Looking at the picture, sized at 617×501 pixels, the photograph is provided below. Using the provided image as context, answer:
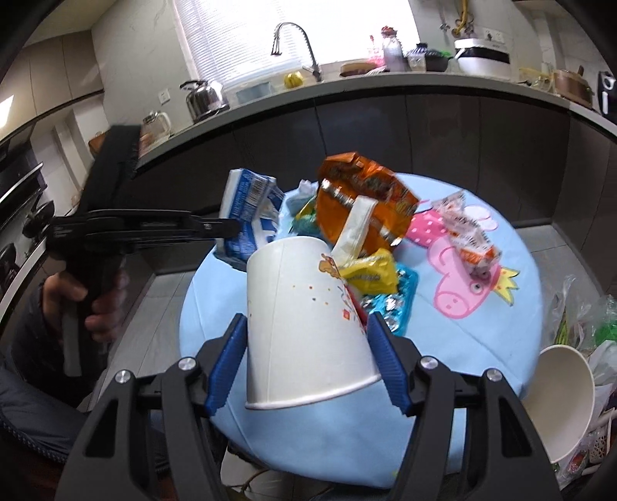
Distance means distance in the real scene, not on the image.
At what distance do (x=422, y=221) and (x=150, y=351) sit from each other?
52.94 inches

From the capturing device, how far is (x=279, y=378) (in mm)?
87

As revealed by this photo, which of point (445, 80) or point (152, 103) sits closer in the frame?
point (445, 80)

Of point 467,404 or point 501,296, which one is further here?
point 501,296

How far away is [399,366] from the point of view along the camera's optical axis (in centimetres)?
7.4

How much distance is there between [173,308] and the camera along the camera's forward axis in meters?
1.21

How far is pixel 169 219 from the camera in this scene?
14.0 centimetres

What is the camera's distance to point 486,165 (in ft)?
2.55

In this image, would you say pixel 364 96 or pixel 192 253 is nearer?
pixel 364 96

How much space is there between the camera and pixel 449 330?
21.2 cm

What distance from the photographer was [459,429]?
133 millimetres

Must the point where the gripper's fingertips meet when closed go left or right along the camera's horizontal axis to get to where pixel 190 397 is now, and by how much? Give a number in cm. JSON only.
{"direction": "left", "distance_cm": 3.8}

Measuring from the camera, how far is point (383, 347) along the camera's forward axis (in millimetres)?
91

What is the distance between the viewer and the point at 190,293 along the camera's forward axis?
36.3 centimetres

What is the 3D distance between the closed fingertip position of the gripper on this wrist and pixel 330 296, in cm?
2.4

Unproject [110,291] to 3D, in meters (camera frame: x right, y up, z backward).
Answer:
(-0.155, -0.028, -0.134)

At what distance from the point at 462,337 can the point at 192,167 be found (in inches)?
44.20

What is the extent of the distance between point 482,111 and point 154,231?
1099 mm

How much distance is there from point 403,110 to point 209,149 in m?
0.80

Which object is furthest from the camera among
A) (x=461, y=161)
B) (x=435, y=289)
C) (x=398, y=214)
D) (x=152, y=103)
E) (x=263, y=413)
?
(x=152, y=103)

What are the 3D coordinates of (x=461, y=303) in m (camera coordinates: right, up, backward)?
(0.175, -0.055, -0.229)

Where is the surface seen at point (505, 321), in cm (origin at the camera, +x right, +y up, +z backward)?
(21.9, -7.3, -18.9)

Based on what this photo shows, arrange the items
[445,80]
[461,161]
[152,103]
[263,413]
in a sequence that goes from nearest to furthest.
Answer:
1. [263,413]
2. [445,80]
3. [461,161]
4. [152,103]

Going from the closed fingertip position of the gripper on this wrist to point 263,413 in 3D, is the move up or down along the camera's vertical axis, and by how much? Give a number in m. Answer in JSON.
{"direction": "down", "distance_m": 0.120}

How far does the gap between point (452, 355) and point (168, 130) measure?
1710 millimetres

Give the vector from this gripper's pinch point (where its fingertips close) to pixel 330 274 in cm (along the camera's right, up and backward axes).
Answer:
(1.0, 2.7, 0.3)

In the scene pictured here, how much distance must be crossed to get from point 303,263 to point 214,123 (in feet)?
3.09
